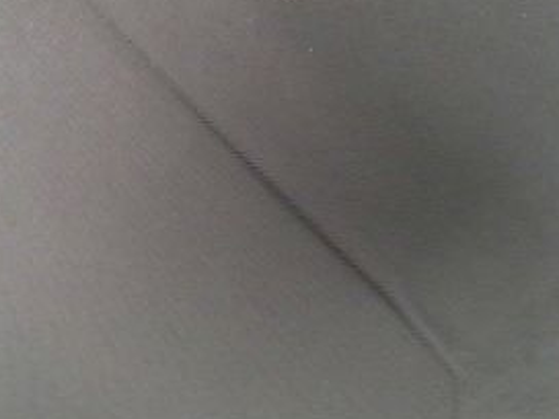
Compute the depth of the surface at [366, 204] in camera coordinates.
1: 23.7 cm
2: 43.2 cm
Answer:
1
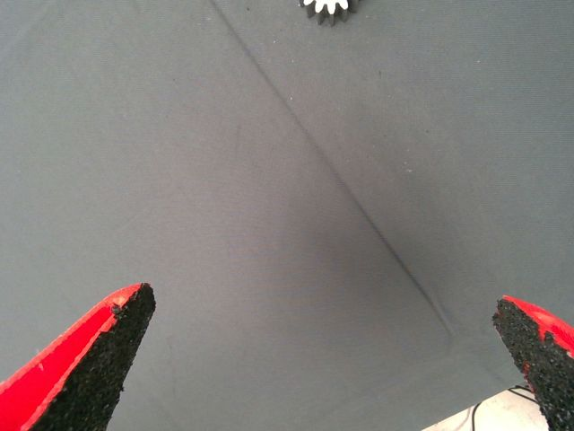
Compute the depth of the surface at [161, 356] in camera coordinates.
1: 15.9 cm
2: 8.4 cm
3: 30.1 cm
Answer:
3
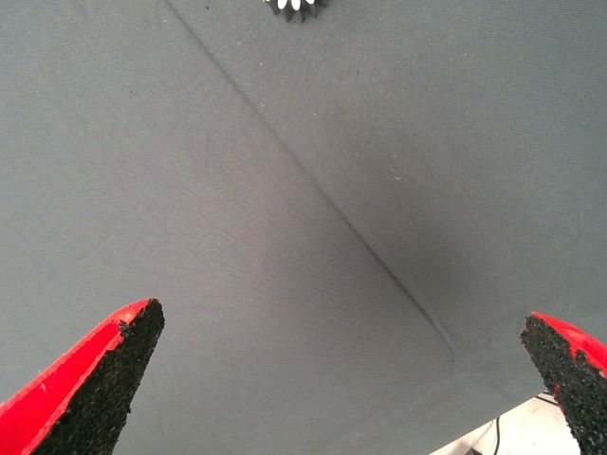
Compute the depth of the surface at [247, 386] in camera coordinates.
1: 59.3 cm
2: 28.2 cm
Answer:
2
